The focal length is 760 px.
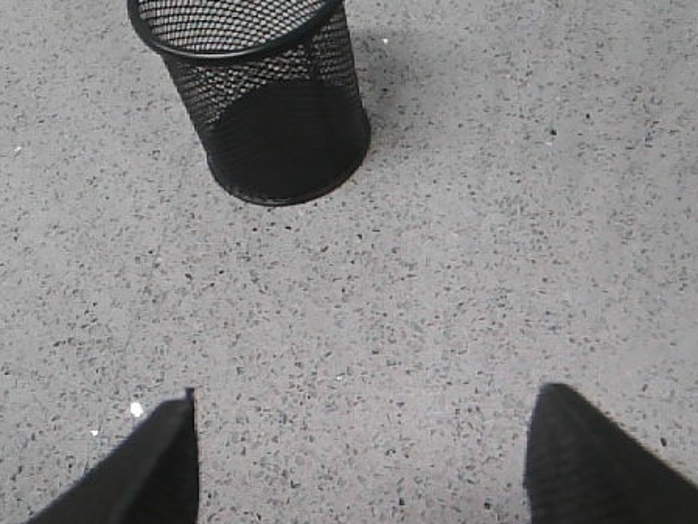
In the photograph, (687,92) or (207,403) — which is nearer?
(207,403)

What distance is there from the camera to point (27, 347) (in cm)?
33.3

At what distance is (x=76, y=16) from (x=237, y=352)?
256 millimetres

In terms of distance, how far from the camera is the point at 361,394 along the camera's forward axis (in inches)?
11.73

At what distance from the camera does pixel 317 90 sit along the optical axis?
31.0 cm

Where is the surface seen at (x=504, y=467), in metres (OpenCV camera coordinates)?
(0.056, 0.073, 0.274)

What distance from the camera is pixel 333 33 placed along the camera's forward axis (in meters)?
0.30

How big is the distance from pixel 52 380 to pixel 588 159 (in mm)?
251

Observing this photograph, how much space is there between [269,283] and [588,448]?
0.818ft

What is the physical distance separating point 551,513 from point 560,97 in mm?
293

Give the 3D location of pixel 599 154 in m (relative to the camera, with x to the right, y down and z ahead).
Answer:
(0.114, -0.049, 0.343)

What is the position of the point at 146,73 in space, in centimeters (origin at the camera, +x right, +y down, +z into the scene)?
(-11.0, -10.3, 41.8)

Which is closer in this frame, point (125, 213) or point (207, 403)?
point (207, 403)

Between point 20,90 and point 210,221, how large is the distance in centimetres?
15.5

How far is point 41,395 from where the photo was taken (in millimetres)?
319

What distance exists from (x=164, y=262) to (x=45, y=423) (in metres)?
0.08

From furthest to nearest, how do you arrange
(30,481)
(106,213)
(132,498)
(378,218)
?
(106,213) → (378,218) → (30,481) → (132,498)

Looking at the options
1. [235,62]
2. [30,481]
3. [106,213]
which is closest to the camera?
[235,62]

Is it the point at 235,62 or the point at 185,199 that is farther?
the point at 185,199

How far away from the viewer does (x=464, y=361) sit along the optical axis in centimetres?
29.9

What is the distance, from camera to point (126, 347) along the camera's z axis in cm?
32.5

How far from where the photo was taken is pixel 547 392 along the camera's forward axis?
0.11 m

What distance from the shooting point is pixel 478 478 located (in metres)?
0.27
